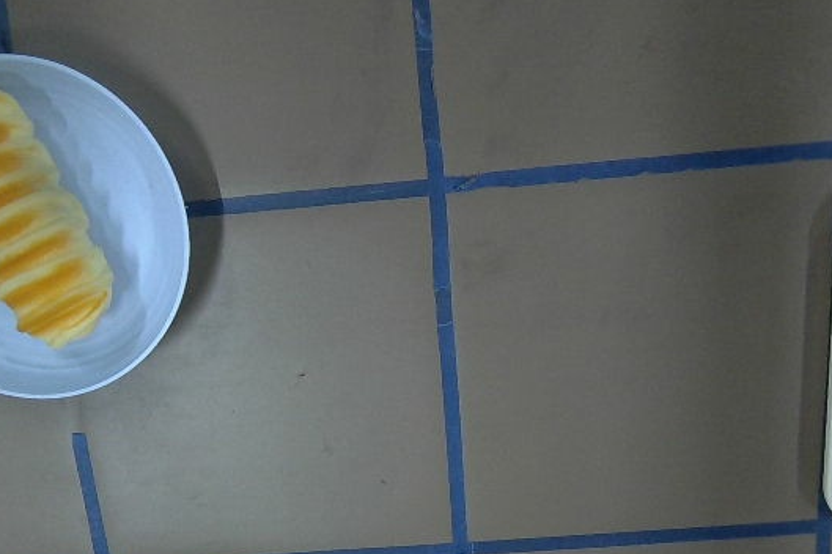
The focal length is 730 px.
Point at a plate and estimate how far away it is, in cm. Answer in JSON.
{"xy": [112, 164], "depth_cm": 44.0}
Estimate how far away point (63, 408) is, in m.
0.481
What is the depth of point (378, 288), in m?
0.452
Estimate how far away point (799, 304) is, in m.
0.444
